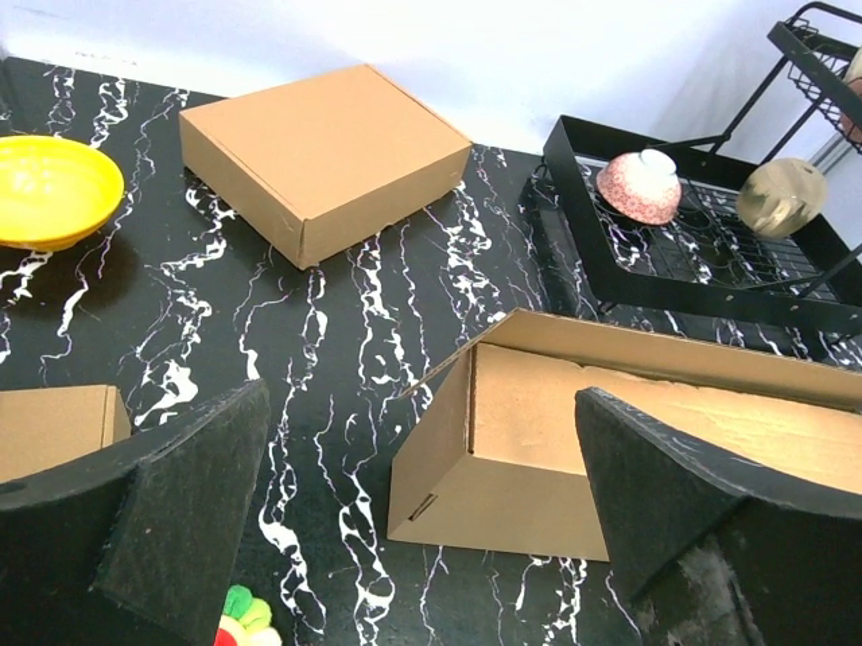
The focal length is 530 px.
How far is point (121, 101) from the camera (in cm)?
58.2
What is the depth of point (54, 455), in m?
0.291
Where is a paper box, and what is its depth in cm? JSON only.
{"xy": [327, 158], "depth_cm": 52.1}
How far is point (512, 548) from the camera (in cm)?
37.4
